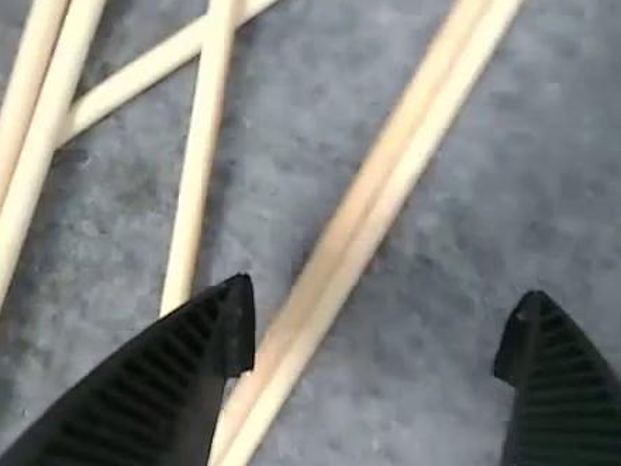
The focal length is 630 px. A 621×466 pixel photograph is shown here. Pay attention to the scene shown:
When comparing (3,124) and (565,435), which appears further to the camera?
(3,124)

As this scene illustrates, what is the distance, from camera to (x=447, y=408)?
147 millimetres

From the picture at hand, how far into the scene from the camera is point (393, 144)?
13.0cm

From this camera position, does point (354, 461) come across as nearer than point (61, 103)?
No

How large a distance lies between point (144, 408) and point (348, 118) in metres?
0.068

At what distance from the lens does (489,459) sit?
15.1 centimetres

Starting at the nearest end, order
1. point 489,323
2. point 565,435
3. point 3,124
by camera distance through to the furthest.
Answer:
1. point 565,435
2. point 3,124
3. point 489,323

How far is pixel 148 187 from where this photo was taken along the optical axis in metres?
0.130

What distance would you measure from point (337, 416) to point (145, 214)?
0.203 feet

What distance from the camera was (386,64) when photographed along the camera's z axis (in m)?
0.127

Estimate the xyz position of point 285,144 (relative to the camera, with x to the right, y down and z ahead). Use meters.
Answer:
(-0.005, -0.018, 0.130)

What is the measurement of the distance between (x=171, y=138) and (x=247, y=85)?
19 mm

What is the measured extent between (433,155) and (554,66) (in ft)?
0.100

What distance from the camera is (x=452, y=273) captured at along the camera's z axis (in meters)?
0.139

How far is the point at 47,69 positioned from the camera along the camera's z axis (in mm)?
122

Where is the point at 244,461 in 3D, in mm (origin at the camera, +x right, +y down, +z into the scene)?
(-15, 51, 145)

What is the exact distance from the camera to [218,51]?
121mm

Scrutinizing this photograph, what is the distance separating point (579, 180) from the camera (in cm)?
13.6

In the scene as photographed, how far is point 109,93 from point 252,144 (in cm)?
3.0

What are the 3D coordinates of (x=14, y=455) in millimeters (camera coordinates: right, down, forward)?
(-38, 28, 83)

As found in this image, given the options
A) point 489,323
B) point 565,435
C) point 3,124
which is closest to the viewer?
point 565,435
